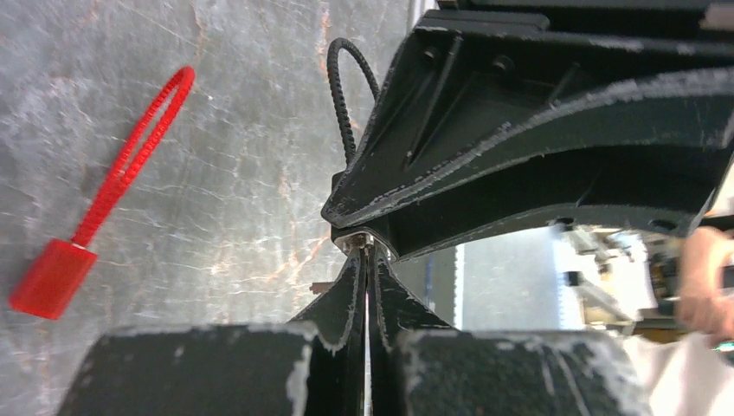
1. What is the depth value of the spot at pixel (240,214)? [centimeters]
26.0 centimetres
2. Give me the range from the camera to the spot at pixel (121,382). [centimeters]
3.1 centimetres
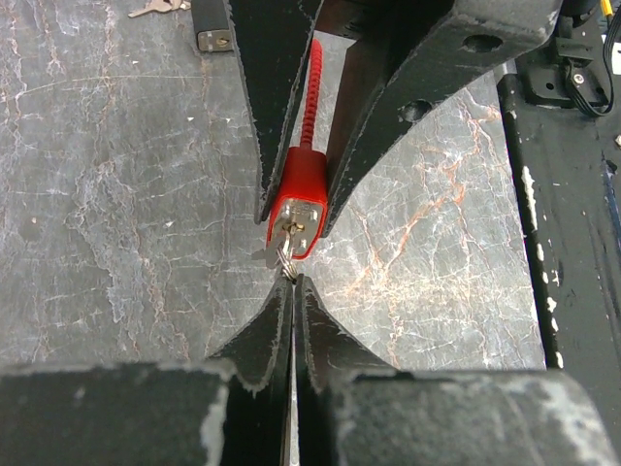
3. What is the depth value of the spot at pixel (124,161)? [centimeters]
25.2 centimetres
4. Give me the range from the camera to the spot at pixel (579,312). [centimeters]
26.3 centimetres
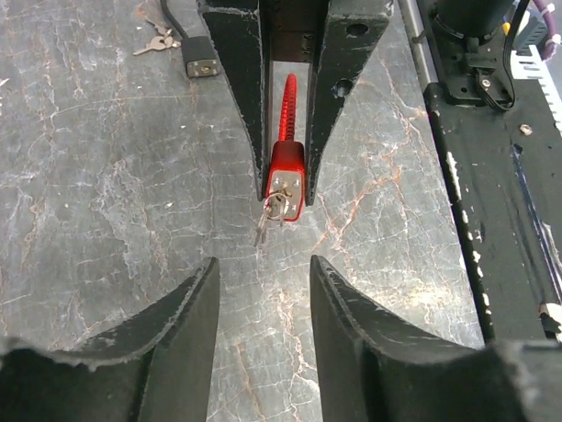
5. What is the depth value of the spot at pixel (549,207)? [centimeters]
33.1 centimetres
6. Give me the range from the camera to the spot at pixel (75,323). [centimeters]
25.5 centimetres
